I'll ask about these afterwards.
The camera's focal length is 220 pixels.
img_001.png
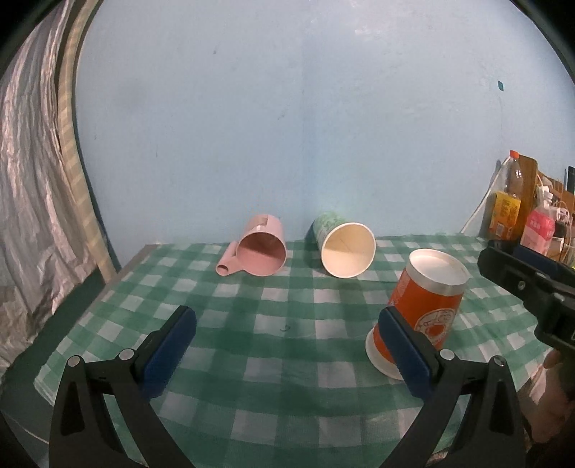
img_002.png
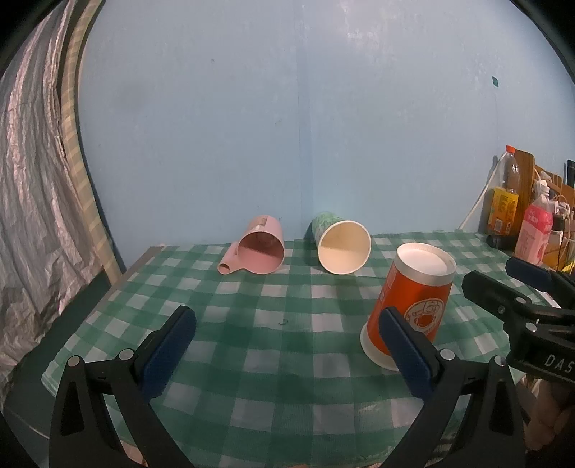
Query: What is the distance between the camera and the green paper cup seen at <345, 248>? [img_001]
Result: 14 inches
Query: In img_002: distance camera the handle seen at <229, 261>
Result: 13 inches
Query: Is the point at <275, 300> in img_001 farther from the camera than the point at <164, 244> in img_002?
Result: no
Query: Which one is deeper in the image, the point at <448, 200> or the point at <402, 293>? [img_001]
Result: the point at <448, 200>
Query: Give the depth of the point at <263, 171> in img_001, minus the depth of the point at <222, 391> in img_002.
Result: 9 inches
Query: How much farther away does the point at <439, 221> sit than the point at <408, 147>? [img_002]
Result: 3 inches
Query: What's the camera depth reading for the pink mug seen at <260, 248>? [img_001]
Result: 15 inches
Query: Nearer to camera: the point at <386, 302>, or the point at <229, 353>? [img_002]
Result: the point at <386, 302>
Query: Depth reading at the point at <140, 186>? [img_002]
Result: 15 inches
